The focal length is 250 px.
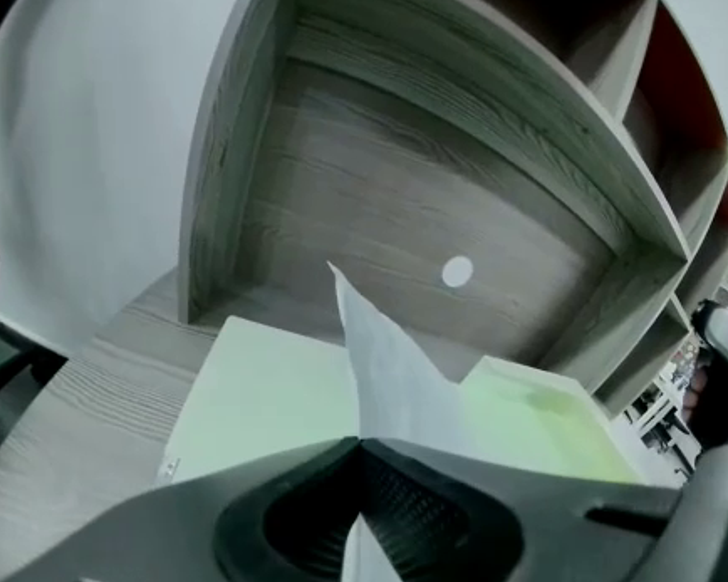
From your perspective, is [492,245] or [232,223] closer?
[232,223]

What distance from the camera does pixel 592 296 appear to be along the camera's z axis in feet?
1.329

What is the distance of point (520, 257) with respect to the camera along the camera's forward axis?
0.365m

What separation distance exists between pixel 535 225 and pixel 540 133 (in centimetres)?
13.4

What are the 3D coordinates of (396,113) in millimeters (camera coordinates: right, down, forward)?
(38, -205, 262)

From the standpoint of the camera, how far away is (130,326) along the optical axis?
0.195 metres

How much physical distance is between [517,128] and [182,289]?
412mm

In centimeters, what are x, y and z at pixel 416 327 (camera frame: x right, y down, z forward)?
(8.8, 6.1, 41.2)

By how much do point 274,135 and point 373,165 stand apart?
0.122 metres

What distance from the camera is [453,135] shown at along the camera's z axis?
0.903 feet

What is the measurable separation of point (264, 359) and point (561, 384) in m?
0.422

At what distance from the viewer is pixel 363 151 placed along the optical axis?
0.283 metres

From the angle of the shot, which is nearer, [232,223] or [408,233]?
[232,223]

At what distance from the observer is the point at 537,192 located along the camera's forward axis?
12.30 inches

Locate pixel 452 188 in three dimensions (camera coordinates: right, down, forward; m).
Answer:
(0.113, -0.134, 0.311)

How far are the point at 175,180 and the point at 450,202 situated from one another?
374 mm

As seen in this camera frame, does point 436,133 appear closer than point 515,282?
Yes

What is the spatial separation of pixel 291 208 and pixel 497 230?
287 millimetres

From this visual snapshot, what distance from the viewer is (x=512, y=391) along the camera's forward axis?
0.310 metres

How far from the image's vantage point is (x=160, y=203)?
29.9cm

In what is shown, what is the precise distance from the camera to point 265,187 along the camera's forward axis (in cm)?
29.4
